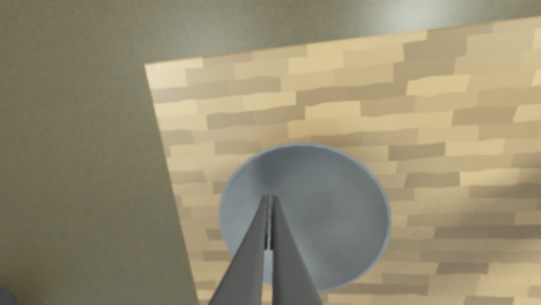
Compared with the jaws, is the bowl at (314, 208) on the left or the right? -> Looks like right.
What move in the plane at right angles to the fingers makes the tool tip face point (313, 114) head-on, in inches? -> Move the gripper 1.7 in to the right and 1.1 in up.
How far must the arm move sideways so the gripper is aligned with point (428, 232), in inches? -> It's 7.0 in to the right.
Do we move right or left to line up with point (512, 186)? -> I'm going with right.
